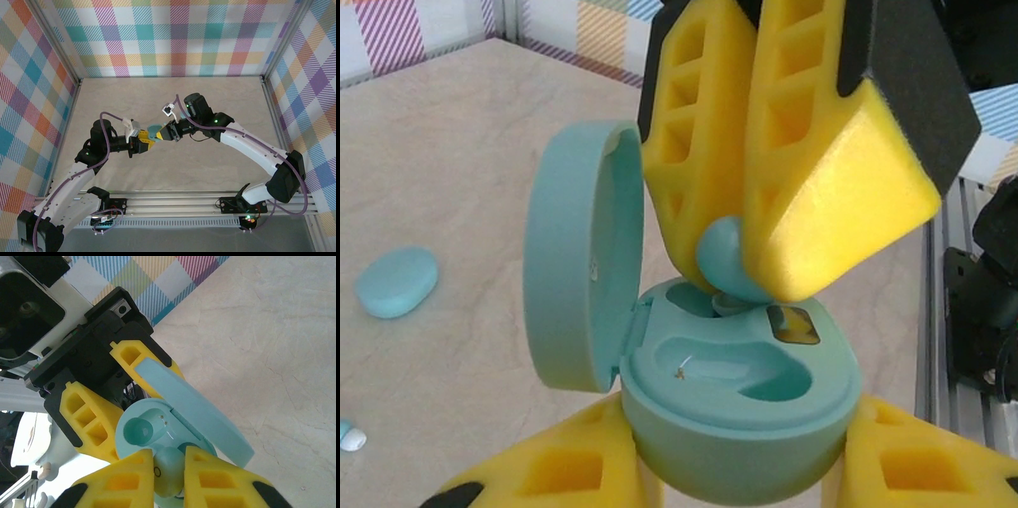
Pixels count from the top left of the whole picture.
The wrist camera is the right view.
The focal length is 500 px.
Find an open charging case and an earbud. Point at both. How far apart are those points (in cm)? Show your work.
Open charging case: pixel (735, 405), depth ≈ 6.7 cm
Earbud: pixel (720, 257), depth ≈ 9.0 cm
Difference across the image ≈ 1.9 cm
Depth difference = 9.0 − 6.7 = 2.3 cm
Total distance = √(difference across the image² + depth difference²) = √(1.9² + 2.3²) = 3.0 cm
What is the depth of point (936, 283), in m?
0.542
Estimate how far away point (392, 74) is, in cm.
63.5
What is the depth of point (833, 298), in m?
0.489
